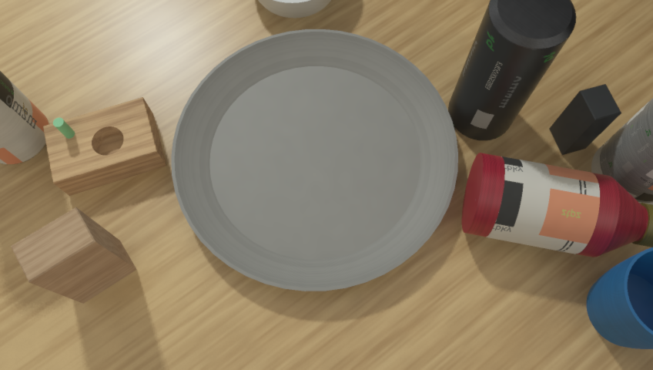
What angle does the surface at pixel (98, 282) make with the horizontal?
Around 90°
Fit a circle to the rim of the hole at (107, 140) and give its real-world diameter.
Around 24 millimeters
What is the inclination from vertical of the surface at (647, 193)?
Around 0°
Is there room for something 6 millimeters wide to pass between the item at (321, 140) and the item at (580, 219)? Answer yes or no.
Yes
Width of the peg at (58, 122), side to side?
Around 8 millimeters
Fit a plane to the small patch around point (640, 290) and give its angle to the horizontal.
Around 0°
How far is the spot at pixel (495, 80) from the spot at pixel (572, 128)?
Around 94 millimeters
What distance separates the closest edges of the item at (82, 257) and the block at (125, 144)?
Around 49 millimeters
